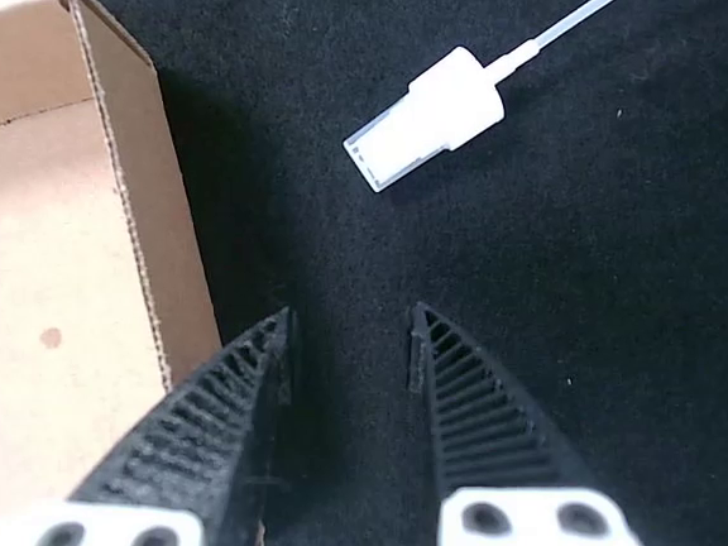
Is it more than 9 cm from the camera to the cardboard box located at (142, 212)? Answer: yes
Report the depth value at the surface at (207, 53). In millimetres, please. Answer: That's 184 mm.
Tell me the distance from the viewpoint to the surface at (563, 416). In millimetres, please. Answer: It's about 169 mm away.
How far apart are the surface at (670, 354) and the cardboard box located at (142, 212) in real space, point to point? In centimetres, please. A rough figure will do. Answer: My estimate is 15 cm.
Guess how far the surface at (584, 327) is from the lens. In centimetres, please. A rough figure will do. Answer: Maybe 17 cm.
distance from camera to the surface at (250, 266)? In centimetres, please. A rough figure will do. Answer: Estimated at 18 cm.
